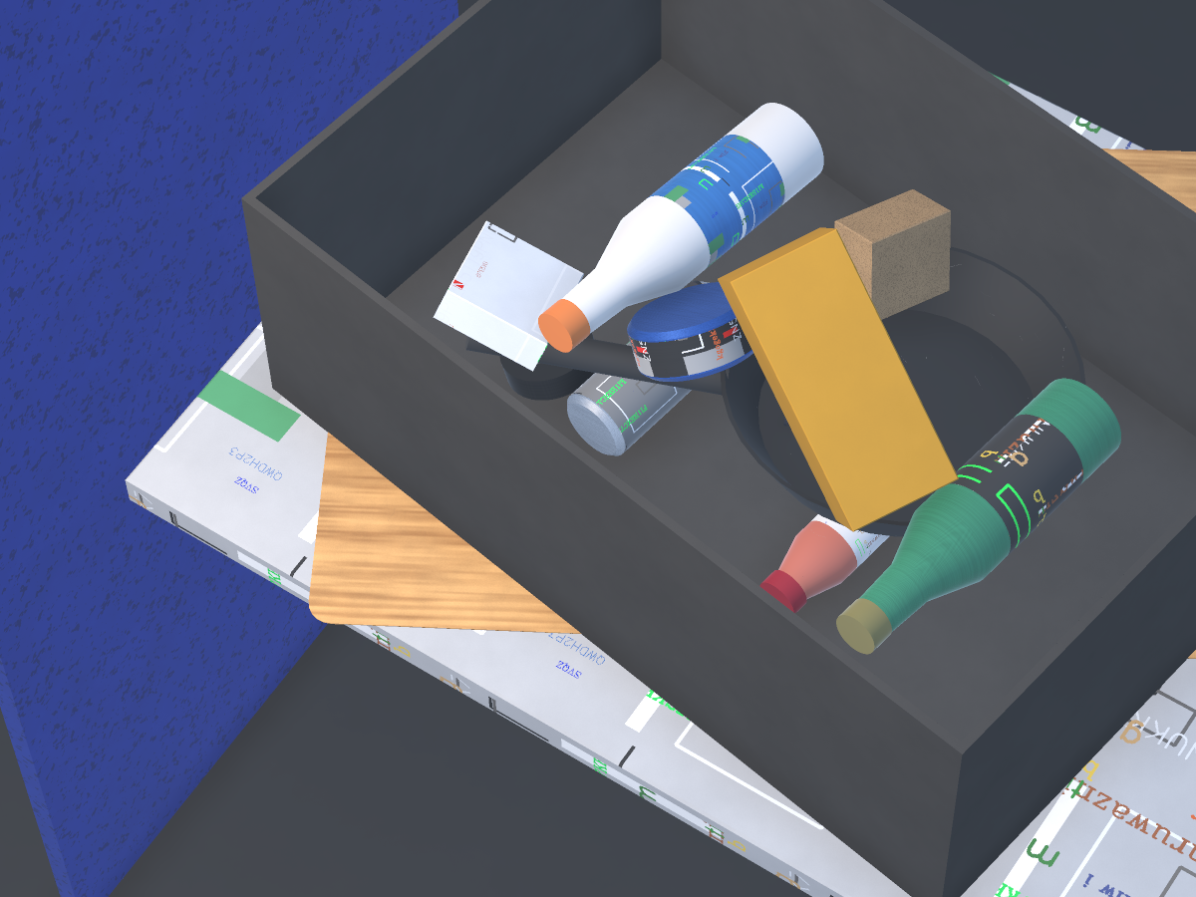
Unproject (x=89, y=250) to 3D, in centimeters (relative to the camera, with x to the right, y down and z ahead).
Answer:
(-37.4, -14.5, 271.7)

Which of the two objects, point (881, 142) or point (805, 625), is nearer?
point (805, 625)

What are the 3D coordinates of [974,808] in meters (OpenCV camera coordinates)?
(0.228, 0.218, 2.241)

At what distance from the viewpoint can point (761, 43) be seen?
8.499 feet

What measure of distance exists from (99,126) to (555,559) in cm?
50.8

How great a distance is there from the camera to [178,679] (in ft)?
10.646

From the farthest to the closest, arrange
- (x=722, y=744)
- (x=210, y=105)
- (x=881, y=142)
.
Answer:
(x=210, y=105) > (x=881, y=142) > (x=722, y=744)

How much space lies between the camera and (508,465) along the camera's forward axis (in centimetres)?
235.0

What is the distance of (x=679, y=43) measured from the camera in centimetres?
267.4

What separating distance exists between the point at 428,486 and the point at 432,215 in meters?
0.215

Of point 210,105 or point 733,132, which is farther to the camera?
point 210,105

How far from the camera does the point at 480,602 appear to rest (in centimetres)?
246.3

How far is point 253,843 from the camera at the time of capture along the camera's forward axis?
11.051ft

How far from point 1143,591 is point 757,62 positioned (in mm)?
558

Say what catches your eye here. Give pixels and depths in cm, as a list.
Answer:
- bottle (988,507): 228.5 cm

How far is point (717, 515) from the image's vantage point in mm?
2494

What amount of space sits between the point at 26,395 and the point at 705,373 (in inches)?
24.56

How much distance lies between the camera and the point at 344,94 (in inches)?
116.87
